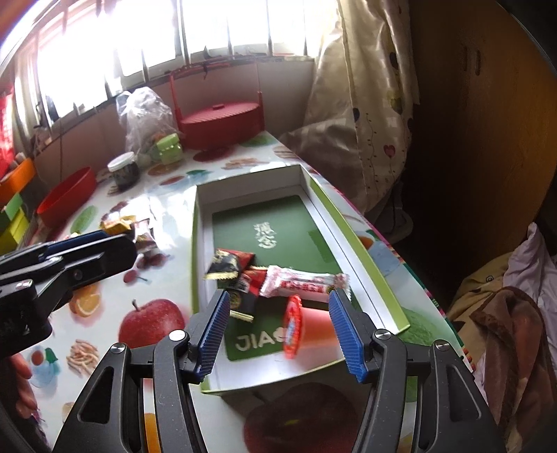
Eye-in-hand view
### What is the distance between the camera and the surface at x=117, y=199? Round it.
13 inches

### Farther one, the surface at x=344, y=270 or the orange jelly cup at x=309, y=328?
The surface at x=344, y=270

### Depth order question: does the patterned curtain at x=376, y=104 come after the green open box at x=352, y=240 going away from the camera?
Yes

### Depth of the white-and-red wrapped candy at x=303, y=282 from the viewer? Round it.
7 inches

